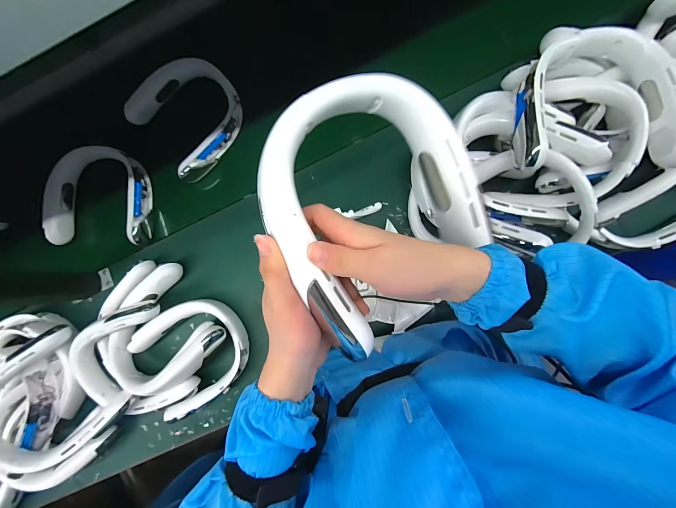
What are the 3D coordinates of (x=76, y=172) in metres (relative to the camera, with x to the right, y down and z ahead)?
(-0.554, -0.171, 0.635)

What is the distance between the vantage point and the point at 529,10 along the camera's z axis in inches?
25.36

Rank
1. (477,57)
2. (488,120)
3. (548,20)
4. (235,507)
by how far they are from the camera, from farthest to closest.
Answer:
(477,57)
(548,20)
(488,120)
(235,507)

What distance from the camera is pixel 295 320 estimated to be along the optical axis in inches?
8.82

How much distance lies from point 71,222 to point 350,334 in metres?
0.725

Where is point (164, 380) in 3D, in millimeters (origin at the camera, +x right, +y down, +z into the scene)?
(-295, 214, 510)

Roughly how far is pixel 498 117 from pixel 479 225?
0.278 m

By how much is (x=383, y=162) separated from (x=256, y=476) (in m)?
0.515

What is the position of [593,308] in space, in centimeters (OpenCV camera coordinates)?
(18.3, 3.9, 21.5)

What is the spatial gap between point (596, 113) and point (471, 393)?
52.7 cm

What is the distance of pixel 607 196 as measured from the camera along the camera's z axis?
514mm

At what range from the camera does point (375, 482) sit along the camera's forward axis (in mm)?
200

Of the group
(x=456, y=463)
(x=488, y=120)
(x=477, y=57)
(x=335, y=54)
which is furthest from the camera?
(x=335, y=54)

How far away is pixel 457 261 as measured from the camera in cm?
21.0

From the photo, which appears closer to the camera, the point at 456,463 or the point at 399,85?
the point at 456,463

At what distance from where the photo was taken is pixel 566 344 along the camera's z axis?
0.742ft

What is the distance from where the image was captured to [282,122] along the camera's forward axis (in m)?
0.212

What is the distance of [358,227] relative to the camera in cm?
21.9

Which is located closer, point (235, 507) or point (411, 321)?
point (235, 507)

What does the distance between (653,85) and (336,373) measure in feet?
1.934

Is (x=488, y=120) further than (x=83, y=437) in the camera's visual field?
No

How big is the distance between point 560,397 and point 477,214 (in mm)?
153

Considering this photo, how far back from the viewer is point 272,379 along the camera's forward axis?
236 millimetres
